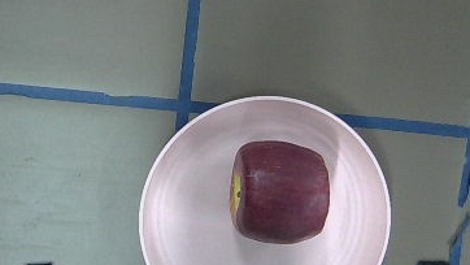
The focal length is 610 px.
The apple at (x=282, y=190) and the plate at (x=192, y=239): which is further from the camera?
The plate.
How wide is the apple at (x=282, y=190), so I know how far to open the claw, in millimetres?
69 millimetres.
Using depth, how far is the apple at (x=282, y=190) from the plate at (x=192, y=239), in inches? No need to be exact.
4 inches.
